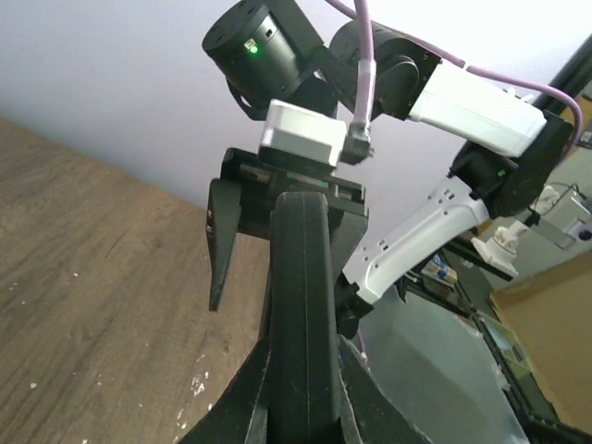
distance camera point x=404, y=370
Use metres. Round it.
0.65m
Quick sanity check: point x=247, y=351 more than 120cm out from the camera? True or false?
false
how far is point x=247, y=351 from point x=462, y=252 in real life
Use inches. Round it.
41in
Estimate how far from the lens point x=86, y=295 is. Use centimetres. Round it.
46cm
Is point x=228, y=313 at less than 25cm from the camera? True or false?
false
